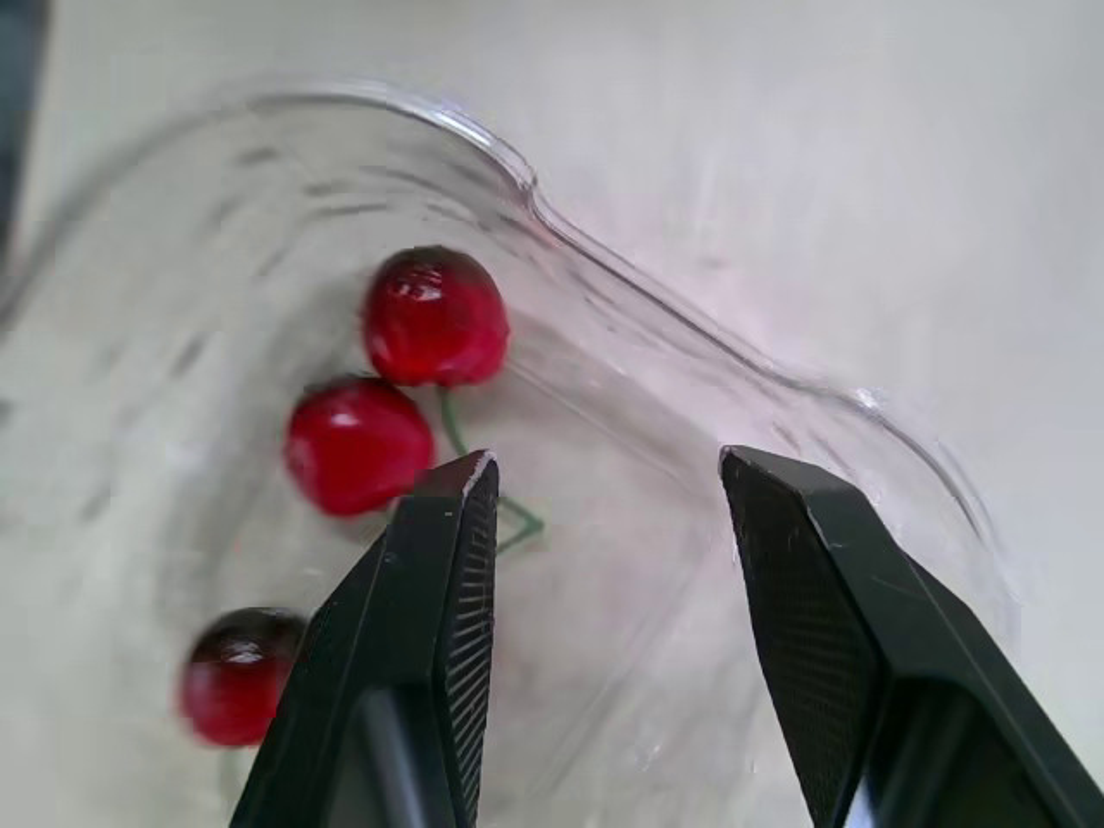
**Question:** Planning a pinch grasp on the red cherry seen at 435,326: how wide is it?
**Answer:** about 3.0 centimetres

